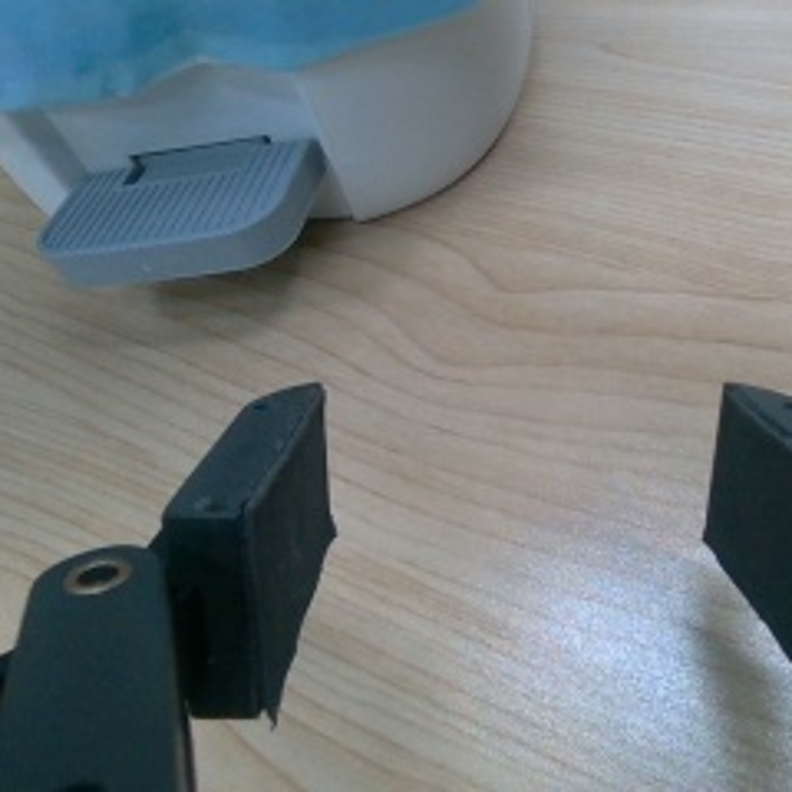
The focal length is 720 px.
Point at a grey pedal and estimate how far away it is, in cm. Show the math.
Location: (199, 212)
Edge pixels: (42, 234), (316, 193)
Span in pixels = sqrt((316 - 42)^2 + (234 - 193)^2) = 277 px
Actual span: about 6.8 cm
Distance from the camera = focal length * actual span / span in pixels = 720 * 6.8 / 277 = 17.7 cm
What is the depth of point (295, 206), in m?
0.17
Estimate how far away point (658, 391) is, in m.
0.15
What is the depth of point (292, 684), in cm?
12.6
